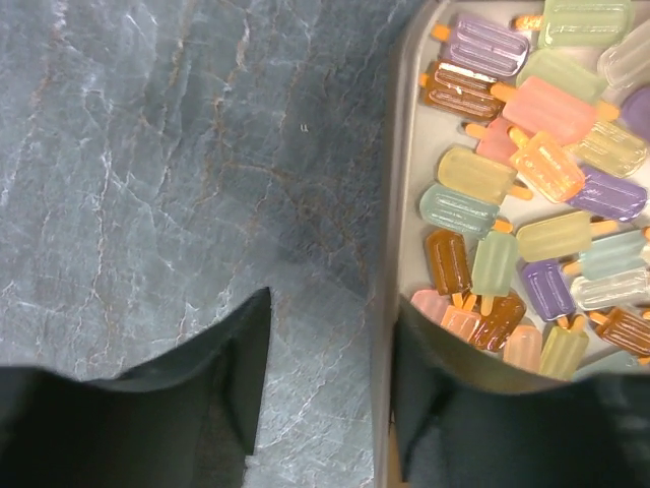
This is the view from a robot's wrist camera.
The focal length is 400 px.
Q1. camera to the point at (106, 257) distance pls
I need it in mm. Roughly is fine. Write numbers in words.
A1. one hundred seventy-four millimetres

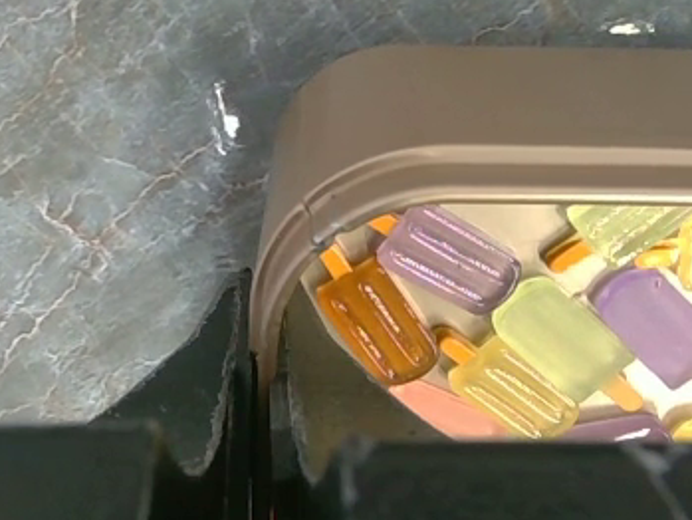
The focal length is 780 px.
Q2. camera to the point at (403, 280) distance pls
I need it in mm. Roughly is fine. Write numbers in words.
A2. one hundred seventy millimetres

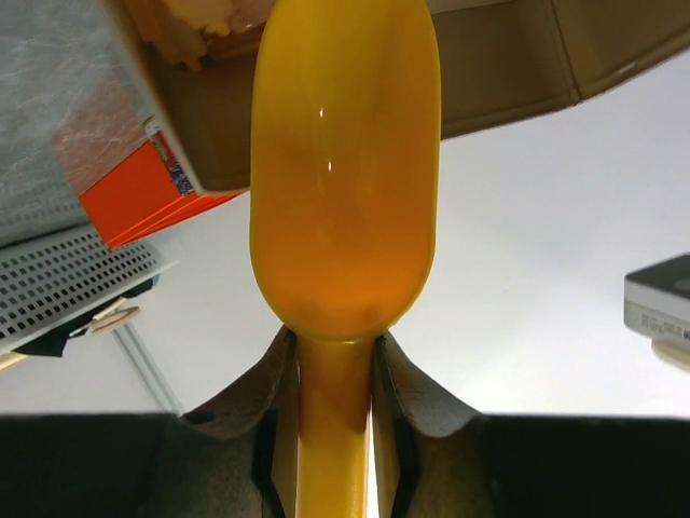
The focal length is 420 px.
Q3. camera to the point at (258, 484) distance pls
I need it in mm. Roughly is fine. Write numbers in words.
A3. sixty millimetres

